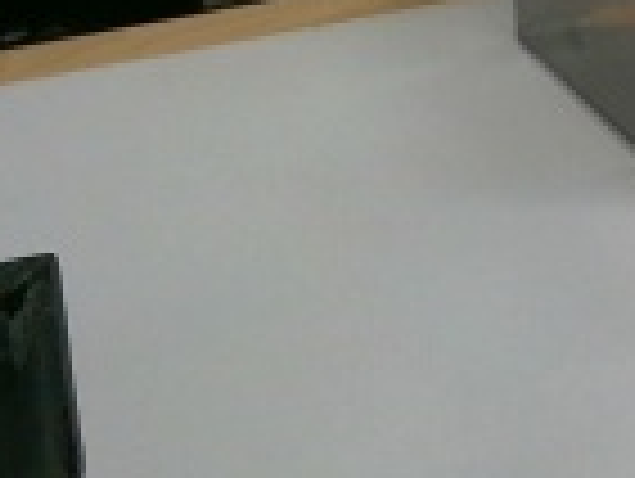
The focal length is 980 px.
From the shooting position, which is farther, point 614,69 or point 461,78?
point 461,78

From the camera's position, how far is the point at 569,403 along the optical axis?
22.2 cm

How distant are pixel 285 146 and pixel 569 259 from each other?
11.8 cm

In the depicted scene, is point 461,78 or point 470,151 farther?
point 461,78

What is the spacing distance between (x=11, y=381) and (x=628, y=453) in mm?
161

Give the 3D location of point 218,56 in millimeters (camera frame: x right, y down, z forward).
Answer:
(-39, -76, 419)

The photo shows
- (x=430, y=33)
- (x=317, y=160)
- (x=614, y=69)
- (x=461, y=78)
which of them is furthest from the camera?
(x=430, y=33)

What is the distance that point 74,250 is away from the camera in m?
0.309

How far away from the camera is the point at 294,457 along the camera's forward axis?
22.3 centimetres

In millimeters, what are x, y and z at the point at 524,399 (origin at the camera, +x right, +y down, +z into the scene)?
(49, 38, 225)

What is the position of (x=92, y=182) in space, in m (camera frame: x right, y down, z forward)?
(-0.074, -0.019, 0.344)

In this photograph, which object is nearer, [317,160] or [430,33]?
[317,160]

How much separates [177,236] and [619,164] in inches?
5.50

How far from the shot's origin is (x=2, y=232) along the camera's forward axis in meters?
0.324

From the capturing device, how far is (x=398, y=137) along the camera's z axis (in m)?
0.340

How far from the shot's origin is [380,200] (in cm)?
30.8

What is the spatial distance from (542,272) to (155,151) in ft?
0.506

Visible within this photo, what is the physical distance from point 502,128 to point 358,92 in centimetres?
6.3

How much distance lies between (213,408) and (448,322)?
63 mm

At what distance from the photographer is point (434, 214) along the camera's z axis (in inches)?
11.69

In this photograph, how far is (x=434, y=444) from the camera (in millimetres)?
218

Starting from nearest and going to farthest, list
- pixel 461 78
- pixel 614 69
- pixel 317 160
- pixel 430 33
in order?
pixel 614 69, pixel 317 160, pixel 461 78, pixel 430 33

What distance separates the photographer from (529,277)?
263 mm
